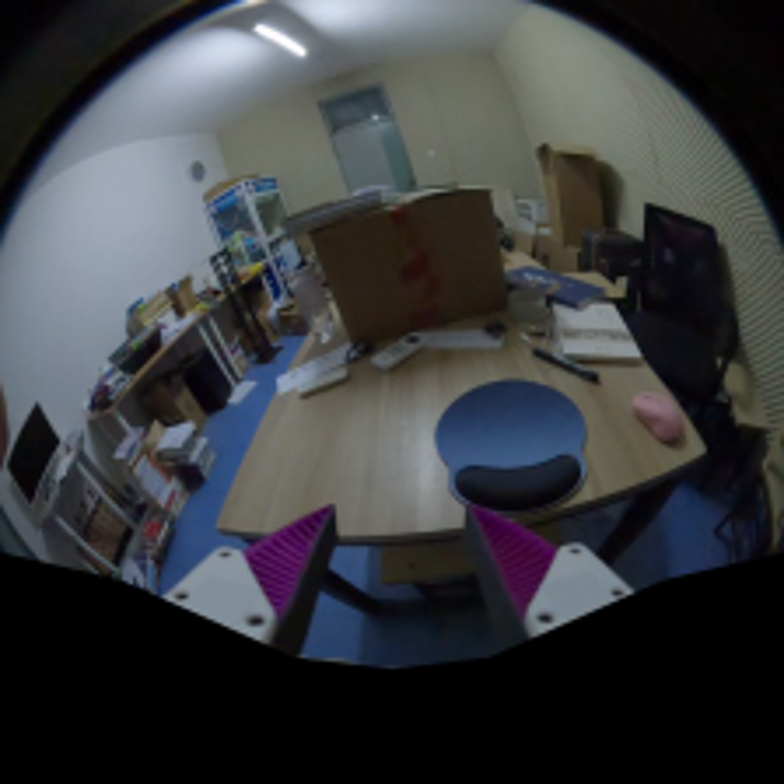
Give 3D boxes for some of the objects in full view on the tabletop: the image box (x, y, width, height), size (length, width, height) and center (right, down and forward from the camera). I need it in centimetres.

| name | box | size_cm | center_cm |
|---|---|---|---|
| blue mouse pad | [434, 382, 154, 129] | [23.5, 22.2, 3.0] | [16.6, 6.0, 40.6] |

